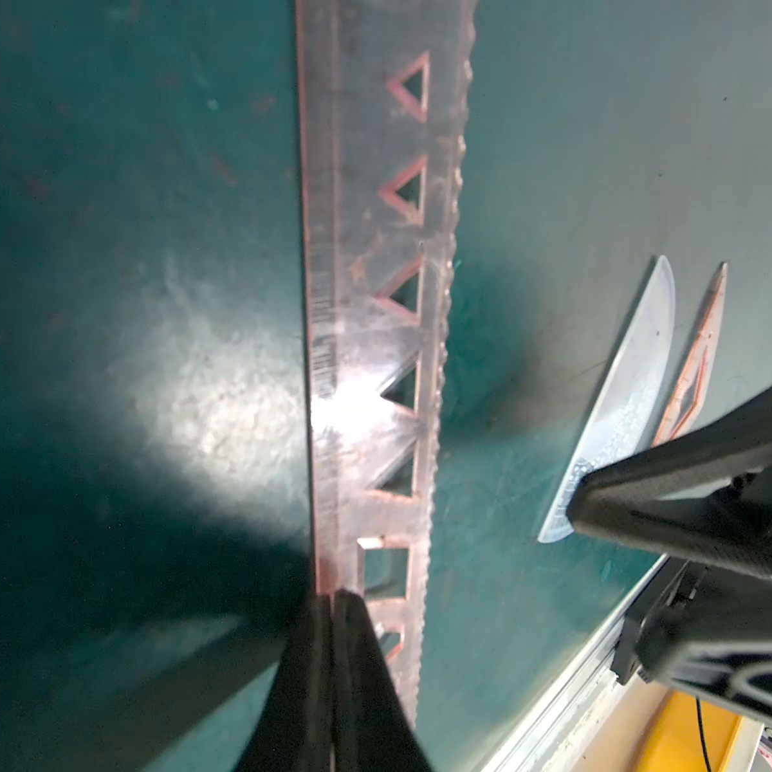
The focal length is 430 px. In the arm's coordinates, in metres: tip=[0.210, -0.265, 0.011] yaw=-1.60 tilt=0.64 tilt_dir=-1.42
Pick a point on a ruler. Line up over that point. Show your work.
Ruler: at (381, 52)
Going straight down, the gripper lands at: (326, 608)
Gap right in the picture ≈ 0.009 m
Gap up in the picture ≈ 0.101 m
Picture right, in the arm's axes = (cos(yaw), sin(yaw)) = (cos(-1.60), sin(-1.60)) = (-0.029, -1.000)
Picture up, in the arm's axes = (-sin(yaw), cos(yaw)) = (1.000, -0.029)
Move = gap right × picture right + gap up × picture up = 0.009 × (-0.029, -1.000) + 0.101 × (1.000, -0.029) = (0.101, -0.012) m
New position = tip + move = (0.210, -0.265) + (0.101, -0.012) = (0.311, -0.277) m
Length of the move = √(0.101² + (-0.012)²) = 0.102 m
Lined up to begin with (within 0.02 m)? 0.102 ≥ 0.02, so no
